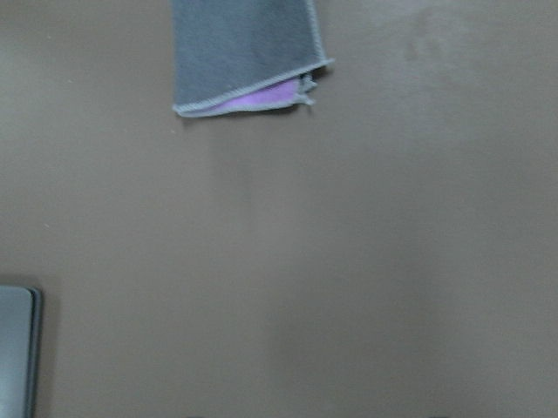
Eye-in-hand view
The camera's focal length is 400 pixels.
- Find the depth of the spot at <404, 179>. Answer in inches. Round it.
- Approximately 12 inches
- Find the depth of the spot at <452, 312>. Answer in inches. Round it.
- Approximately 11 inches
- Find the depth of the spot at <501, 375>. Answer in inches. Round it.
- Approximately 11 inches
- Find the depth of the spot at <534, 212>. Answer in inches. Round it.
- Approximately 11 inches
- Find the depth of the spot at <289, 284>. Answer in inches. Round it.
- Approximately 13 inches
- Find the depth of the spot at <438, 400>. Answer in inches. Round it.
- Approximately 11 inches
